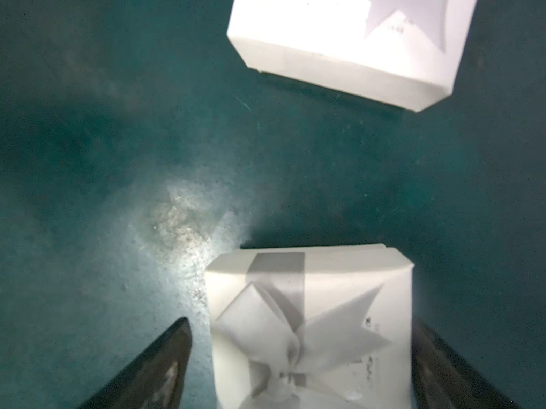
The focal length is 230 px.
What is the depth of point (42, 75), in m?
0.120
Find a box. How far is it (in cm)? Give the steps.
Location: (320, 283)
Edge pixels: (211, 328), (410, 328)
Apparent span = 410 - 211 = 199 px
True span: about 6.6 cm
Depth = focal length * true span / apparent span = 230 * 6.6 / 199 = 7.6 cm
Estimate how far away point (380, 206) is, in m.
0.115
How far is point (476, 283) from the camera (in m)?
0.116
